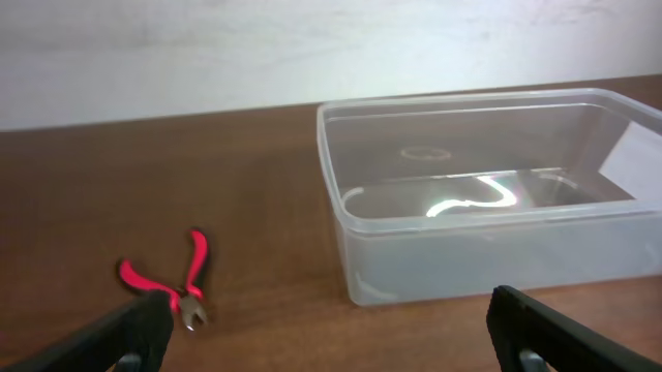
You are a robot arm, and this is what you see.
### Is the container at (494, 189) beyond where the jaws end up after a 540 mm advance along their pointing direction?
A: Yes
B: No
B

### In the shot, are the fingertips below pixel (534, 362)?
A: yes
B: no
B

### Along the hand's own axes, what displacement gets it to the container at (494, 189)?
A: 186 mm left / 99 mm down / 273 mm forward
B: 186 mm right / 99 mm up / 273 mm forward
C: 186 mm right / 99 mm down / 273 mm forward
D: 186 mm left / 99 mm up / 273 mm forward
C

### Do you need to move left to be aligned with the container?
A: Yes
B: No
B

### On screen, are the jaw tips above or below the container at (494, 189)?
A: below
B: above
A

